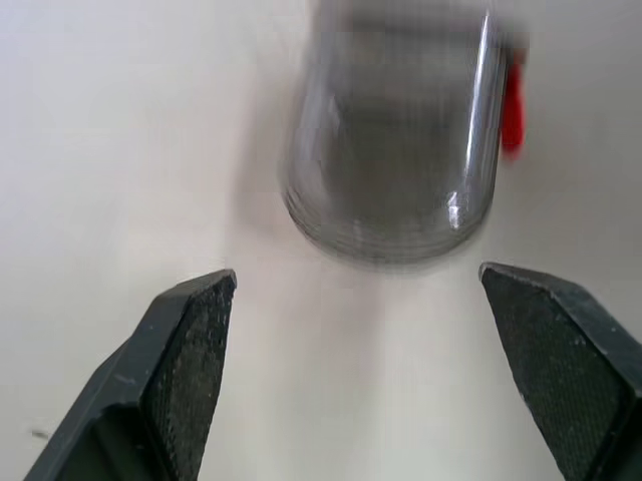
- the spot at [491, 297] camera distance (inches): 3.8
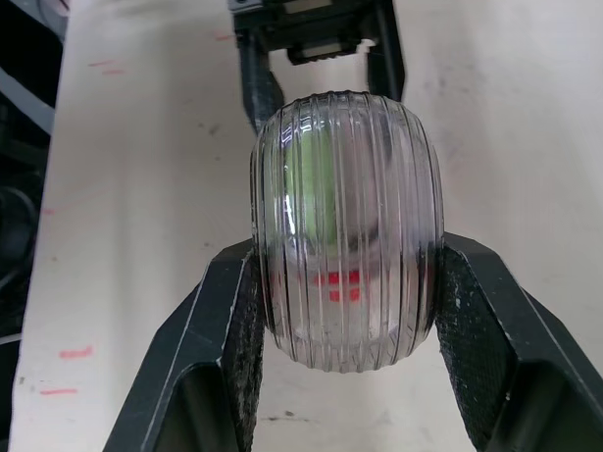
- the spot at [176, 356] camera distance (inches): 2.4
